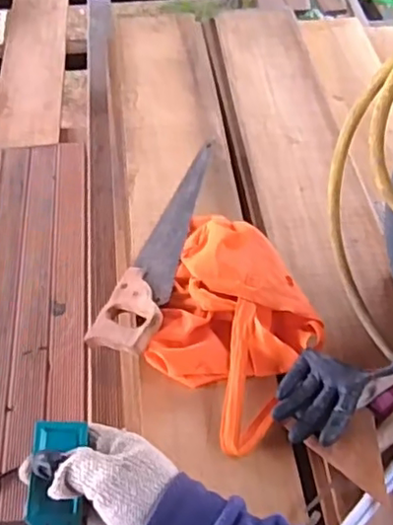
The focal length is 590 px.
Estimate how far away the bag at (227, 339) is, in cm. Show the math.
Opposite edges: (195, 217), (243, 455)
Physical size ≈ 33.6 cm
Apparent size = √((243 − 195)² + (455 − 217)²) = 243 px
Distance from the camera = focal length × physical size / apparent size = 590 × 33.6 / 243 = 81.6 cm
